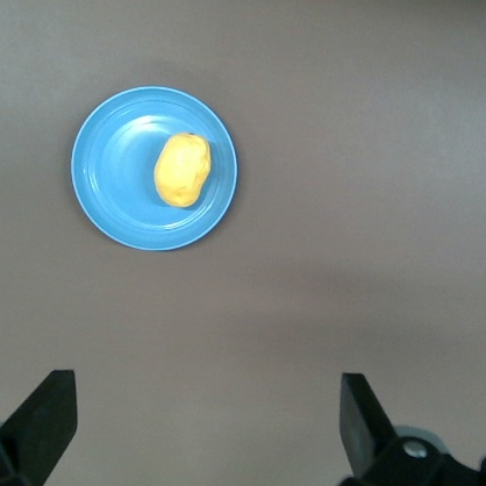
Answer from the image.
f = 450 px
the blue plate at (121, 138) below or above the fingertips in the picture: Above.
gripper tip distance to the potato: 38.0 cm.
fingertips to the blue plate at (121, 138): 44.0 cm.
